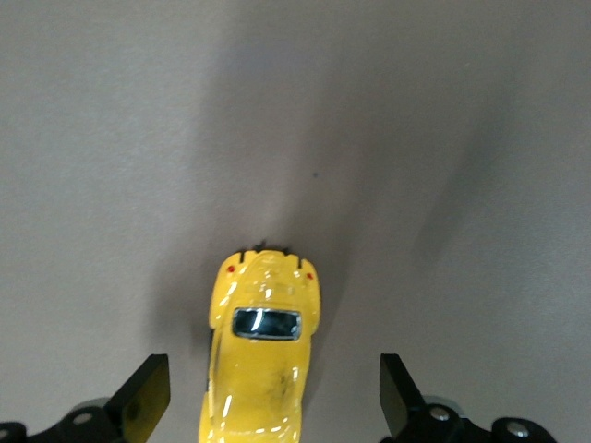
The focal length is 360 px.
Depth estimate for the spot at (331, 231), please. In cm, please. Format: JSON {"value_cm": 16.3}
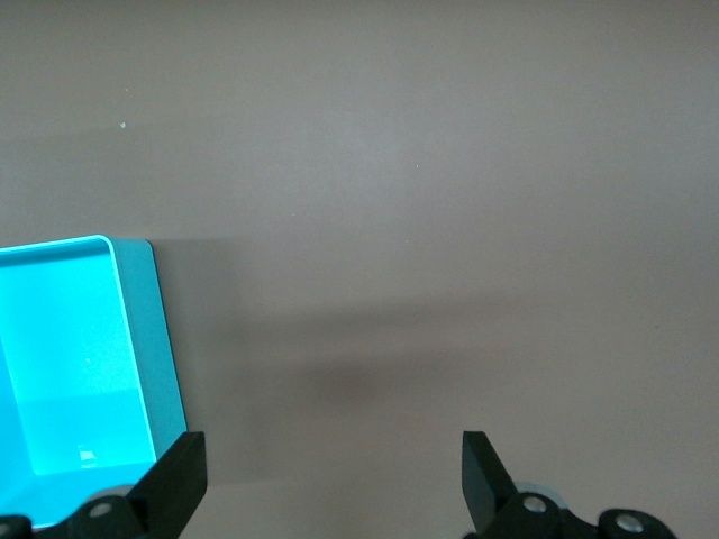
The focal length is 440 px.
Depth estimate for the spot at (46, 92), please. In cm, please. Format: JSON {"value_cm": 53.0}
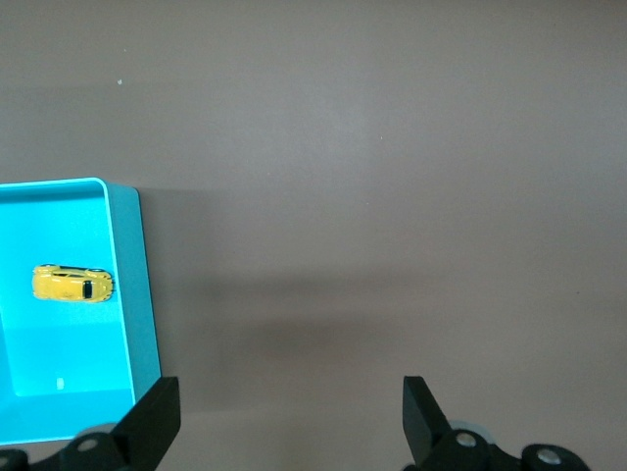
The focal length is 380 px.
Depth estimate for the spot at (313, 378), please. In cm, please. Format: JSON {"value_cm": 58.0}
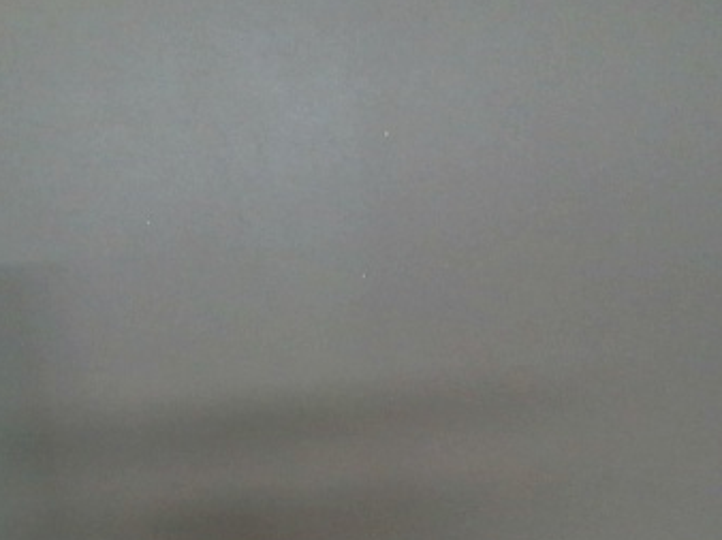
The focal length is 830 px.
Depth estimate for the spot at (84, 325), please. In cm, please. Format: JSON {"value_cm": 54.0}
